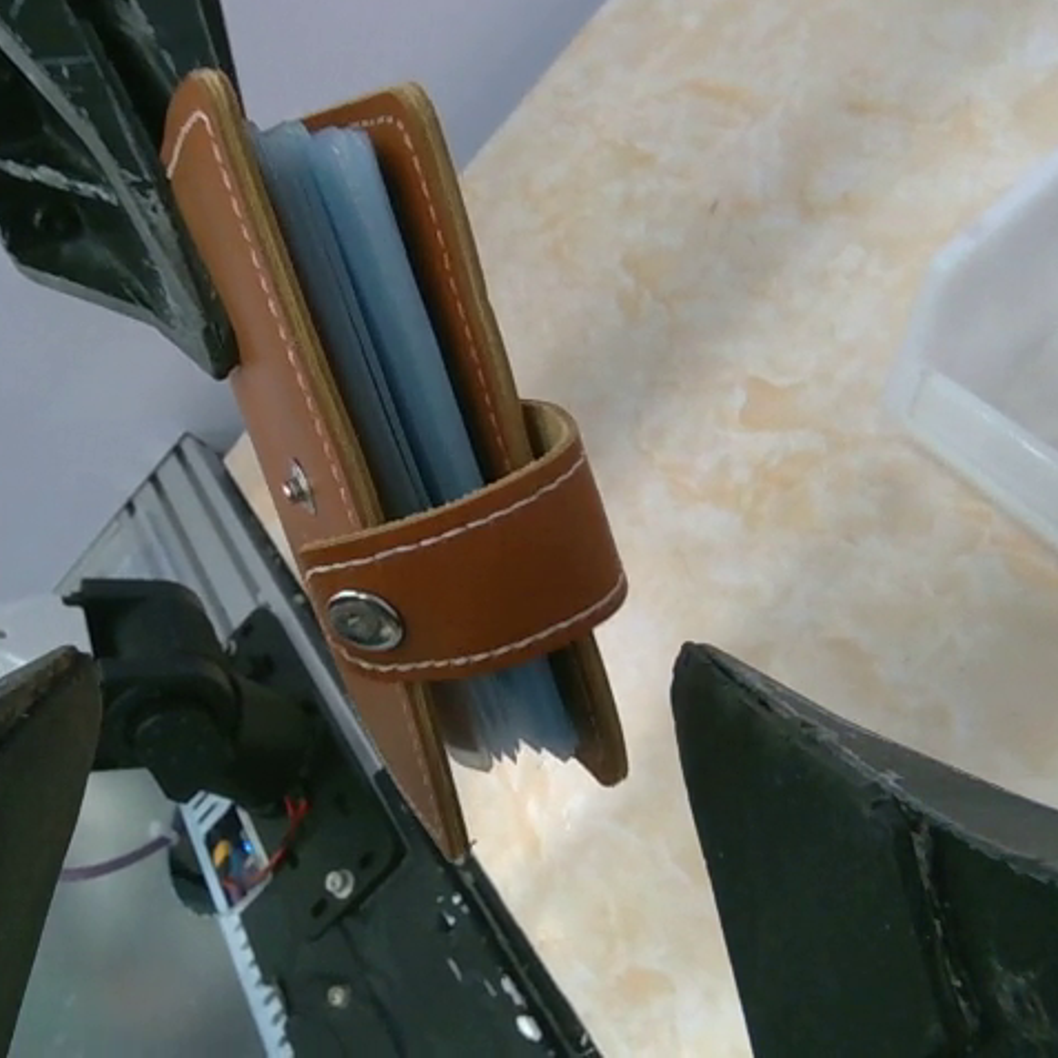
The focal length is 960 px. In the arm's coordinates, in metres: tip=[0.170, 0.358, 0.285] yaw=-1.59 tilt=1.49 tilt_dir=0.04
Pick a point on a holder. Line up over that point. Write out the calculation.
Holder: at (402, 418)
Where the gripper would land: (863, 945)
Offset right in the picture ≈ 0.029 m (measured parallel to the ground, though from here the point appears left of the landing spot)
Offset up in the picture ≈ 0.012 m
Picture right, in the arm's axes = (cos(yaw), sin(yaw)) = (cos(-1.59), sin(-1.59)) = (-0.019, -1.000)
Picture up, in the arm's axes = (-sin(yaw), cos(yaw)) = (1.000, -0.019)
Move = offset right × picture right + offset up × picture up = 0.029 × (-0.019, -1.000) + 0.012 × (1.000, -0.019) = (0.011, -0.029) m
Target = tip + move = (0.170, 0.358) + (0.011, -0.029) = (0.181, 0.329) m
Length of the move = √(0.011² + (-0.029)²) = 0.031 m
Lined up before the move (within 0.02 m)? 0.031 ≥ 0.02, so no
